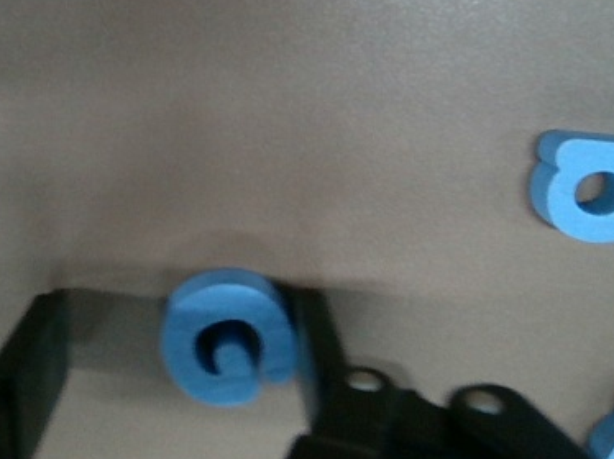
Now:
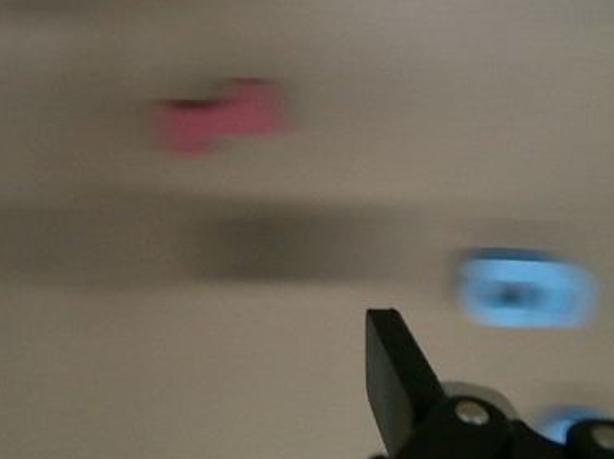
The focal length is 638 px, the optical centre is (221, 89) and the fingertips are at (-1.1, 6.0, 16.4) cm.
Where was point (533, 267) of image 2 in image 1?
[611, 151]
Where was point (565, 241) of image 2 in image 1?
out of view
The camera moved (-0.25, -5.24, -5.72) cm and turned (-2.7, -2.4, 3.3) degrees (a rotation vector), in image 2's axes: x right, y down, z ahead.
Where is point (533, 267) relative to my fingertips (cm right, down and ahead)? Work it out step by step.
Same point in image 1: (611, 151)
Lens distortion: small
With the camera's turn undone = (611, 151) rotated by (2.7, 2.4, -3.3) degrees = (650, 98)
Disparity in y = 98 - 267 = -169 px
Pixels from centre = 98 - 89 = 9 px
Depth = (focal length * move down - pixels from centre * move ahead) / disparity = (638 * (-5.24) - 9 * (-5.72)) / (-169) = (-3343.12 - (-51.48)) / (-169) = -3291.64 / (-169) = 19.5 cm
Right of the camera = (x - centre x) * depth / focal length = (533 - 221) * 19.5 / 638 = 9.5 cm
Down from the camera = (y - centre y) * depth / focal length = (267 - 89) * 19.5 / 638 = 5.4 cm
Offset = (right, down, depth) - fingertips = (9.5, 5.4, 19.5) - (-1.1, 6.0, 16.4) = (10.6, -0.6, 3.1) cm
Between the fingers? no
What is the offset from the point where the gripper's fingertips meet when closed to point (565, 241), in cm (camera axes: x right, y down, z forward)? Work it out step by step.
Same point in image 1: out of view, so can't triangulate
Depth ≈ 19.6 cm
Right of the camera = (x - centre x) * depth / focal length = (565 - 221) * 19.6 / 638 = 10.6 cm
Down from the camera = (y - centre y) * depth / focal length = (241 - 89) * 19.6 / 638 = 4.7 cm
Offset = (right, down, depth) - fingertips = (10.6, 4.7, 19.6) - (-1.1, 6.0, 16.4) = (11.7, -1.3, 3.2) cm
Between the fingers? no
